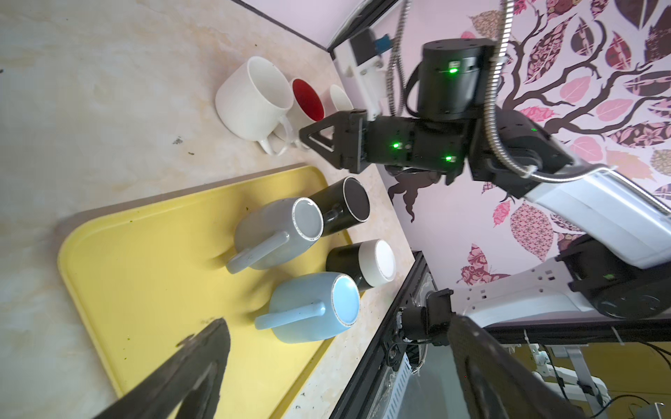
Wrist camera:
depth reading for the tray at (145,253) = 23.5 cm
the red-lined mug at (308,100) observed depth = 46.0 cm
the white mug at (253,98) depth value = 32.3 cm
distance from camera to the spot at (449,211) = 75.9 cm
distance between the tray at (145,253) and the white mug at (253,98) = 21.7 cm
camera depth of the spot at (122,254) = 22.1 cm
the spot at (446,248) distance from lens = 78.3 cm
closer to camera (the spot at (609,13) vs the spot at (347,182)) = the spot at (347,182)
